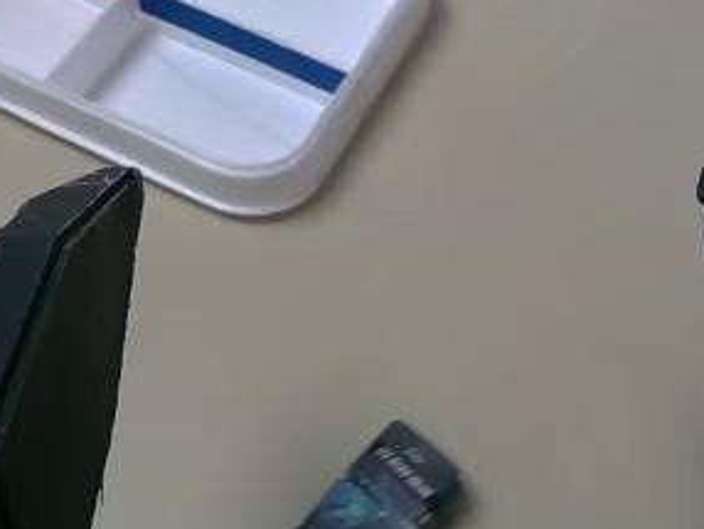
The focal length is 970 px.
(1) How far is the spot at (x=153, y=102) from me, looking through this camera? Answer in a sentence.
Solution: In this image, the depth of the spot at (x=153, y=102) is roughly 229 mm.
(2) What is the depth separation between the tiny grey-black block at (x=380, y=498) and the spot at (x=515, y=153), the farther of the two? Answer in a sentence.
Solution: Subtracting the depth of the tiny grey-black block at (x=380, y=498) from that of the spot at (x=515, y=153) gives 45 mm.
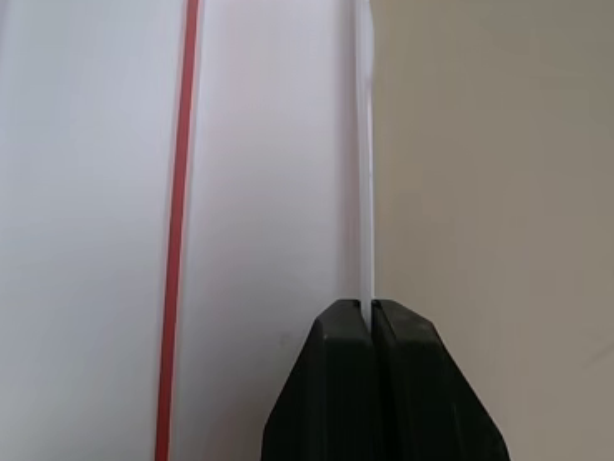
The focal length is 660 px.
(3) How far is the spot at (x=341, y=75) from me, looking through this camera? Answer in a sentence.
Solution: In this image, the depth of the spot at (x=341, y=75) is roughly 153 mm.
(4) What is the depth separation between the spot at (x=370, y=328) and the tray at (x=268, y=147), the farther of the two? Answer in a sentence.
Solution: Subtracting the depth of the spot at (x=370, y=328) from that of the tray at (x=268, y=147) gives 38 mm.
